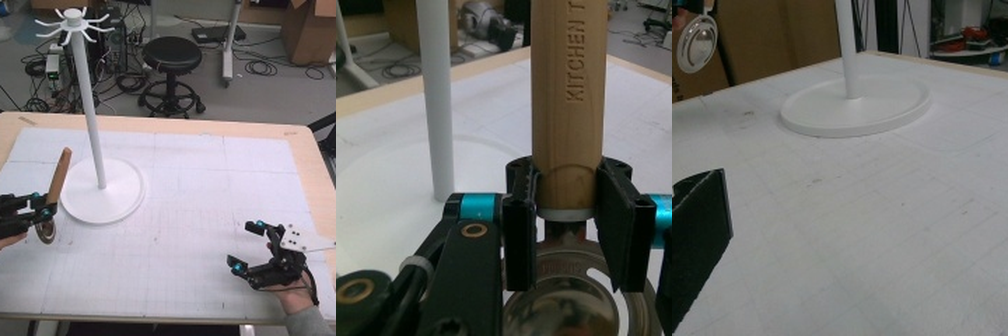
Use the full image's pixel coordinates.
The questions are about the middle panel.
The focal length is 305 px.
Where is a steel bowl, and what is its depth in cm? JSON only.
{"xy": [569, 300], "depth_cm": 9.0}
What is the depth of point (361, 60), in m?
2.016
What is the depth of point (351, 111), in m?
0.420
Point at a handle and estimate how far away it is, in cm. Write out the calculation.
Pixel: (566, 105)
Opposite edges: (532, 111), (604, 111)
Size in the image = 604 - 532 = 72 px
Actual size ~ 2.3 cm
Depth = focal length * actual size / size in the image = 305 * 2.3 / 72 = 9.7 cm
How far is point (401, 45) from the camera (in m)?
2.315
